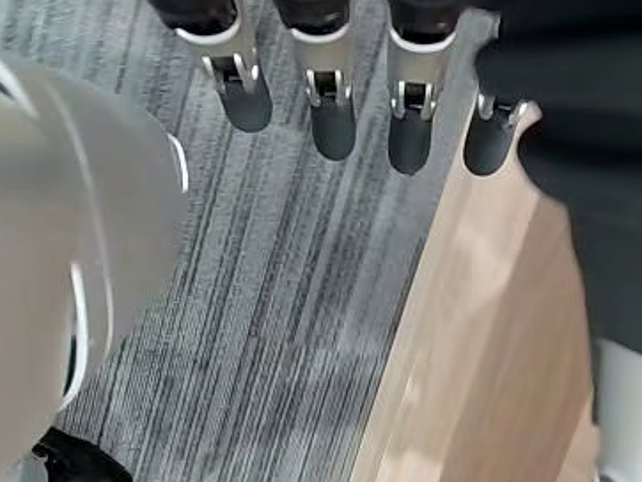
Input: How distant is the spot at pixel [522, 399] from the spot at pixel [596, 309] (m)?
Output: 0.770m.
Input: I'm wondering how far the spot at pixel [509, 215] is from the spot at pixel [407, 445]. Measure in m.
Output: 0.330m.
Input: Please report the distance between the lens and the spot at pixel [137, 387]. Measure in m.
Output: 0.635m.
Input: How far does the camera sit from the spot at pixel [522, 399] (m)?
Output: 0.754m.
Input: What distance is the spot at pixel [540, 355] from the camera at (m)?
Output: 0.752m.
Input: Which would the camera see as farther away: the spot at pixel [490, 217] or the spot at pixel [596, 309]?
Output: The spot at pixel [490, 217].
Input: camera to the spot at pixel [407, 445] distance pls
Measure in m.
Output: 0.701m.
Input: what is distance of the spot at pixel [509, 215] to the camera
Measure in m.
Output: 0.699m.
